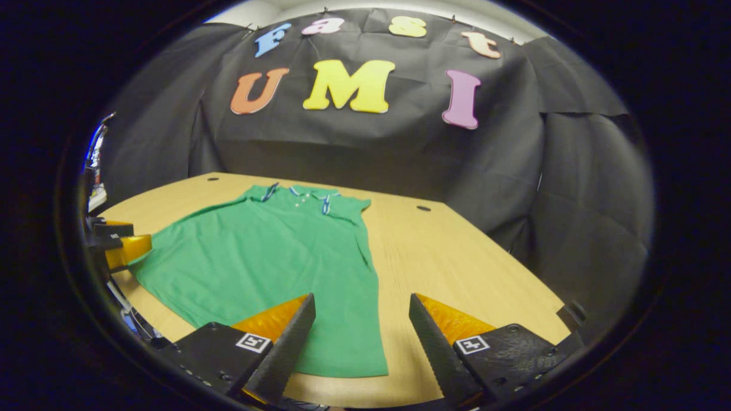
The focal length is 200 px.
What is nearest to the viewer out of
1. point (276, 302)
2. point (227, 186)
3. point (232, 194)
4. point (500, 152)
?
point (276, 302)

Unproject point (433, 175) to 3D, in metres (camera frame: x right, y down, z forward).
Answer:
(0.275, -0.140, 0.736)

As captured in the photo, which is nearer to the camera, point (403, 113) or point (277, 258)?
point (277, 258)

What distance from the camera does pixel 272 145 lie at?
705 millimetres

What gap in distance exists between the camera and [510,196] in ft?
2.104

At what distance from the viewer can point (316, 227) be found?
390 millimetres

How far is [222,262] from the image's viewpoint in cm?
21.6

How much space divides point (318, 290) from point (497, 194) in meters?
0.781

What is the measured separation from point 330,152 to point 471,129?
57.9 cm

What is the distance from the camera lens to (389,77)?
0.612m

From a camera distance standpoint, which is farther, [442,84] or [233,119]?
[233,119]

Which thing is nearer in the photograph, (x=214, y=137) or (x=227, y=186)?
(x=227, y=186)

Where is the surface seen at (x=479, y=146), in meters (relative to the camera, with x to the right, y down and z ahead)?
(0.459, -0.278, 0.648)

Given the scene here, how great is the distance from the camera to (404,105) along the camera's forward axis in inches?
25.03

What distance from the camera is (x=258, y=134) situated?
0.689 metres

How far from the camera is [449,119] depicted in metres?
0.613

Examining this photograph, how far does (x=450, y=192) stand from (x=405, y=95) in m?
0.491

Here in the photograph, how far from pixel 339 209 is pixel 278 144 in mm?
470

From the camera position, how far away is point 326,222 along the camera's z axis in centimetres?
41.6

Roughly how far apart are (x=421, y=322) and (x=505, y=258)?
380 mm

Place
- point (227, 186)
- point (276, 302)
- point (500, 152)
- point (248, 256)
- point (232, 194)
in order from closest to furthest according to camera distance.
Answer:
point (276, 302), point (248, 256), point (232, 194), point (227, 186), point (500, 152)

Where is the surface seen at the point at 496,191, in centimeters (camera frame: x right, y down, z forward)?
(54.8, -7.3, 66.6)

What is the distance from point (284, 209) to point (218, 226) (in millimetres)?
179
